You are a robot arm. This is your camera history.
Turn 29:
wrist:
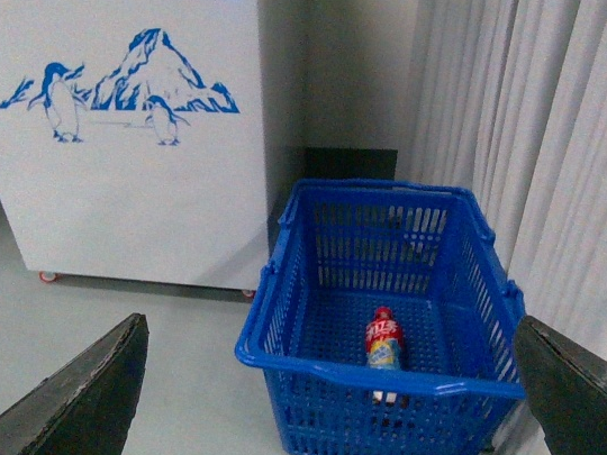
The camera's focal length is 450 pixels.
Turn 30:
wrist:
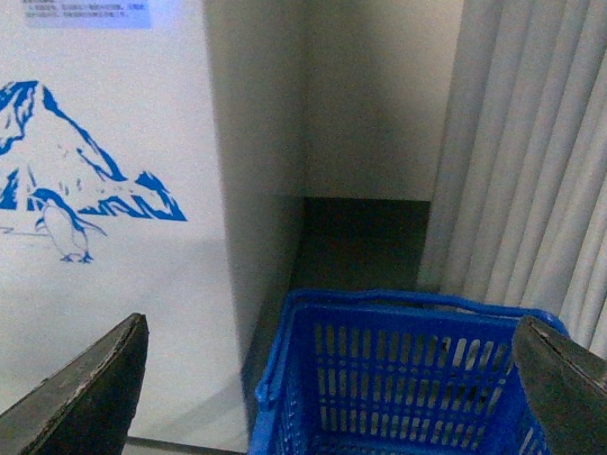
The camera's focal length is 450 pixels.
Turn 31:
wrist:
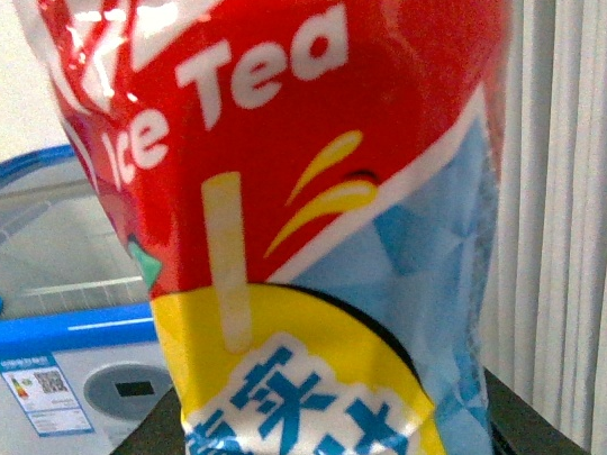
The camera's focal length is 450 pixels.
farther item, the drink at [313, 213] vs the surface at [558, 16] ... The surface at [558, 16]
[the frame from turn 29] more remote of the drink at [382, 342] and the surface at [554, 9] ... The drink at [382, 342]
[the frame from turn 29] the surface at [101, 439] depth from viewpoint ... 7.9 cm
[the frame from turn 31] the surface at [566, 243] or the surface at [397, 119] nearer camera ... The surface at [397, 119]
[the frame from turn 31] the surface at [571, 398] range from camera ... 51.3 cm
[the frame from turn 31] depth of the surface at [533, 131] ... 48.5 cm
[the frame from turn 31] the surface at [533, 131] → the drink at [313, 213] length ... 50.1 cm
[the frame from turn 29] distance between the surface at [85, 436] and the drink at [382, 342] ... 68.4 cm
